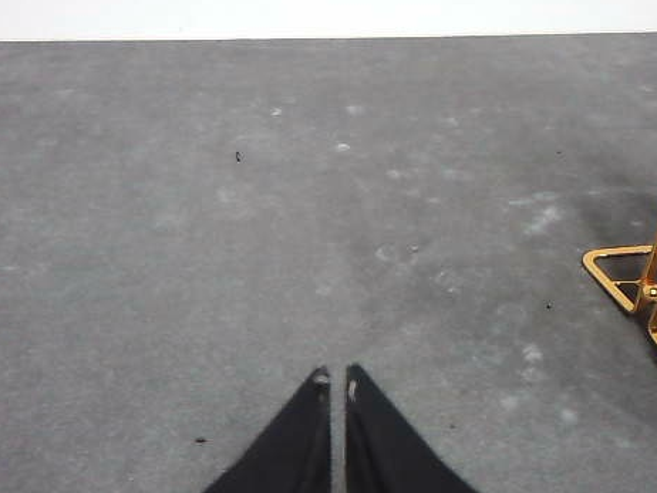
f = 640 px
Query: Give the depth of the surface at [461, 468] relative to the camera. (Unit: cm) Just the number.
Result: 24.7
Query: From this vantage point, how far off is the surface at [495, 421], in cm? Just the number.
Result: 26.5
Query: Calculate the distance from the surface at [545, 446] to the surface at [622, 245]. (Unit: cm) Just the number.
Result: 16.4
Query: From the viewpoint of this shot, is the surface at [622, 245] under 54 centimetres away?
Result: Yes
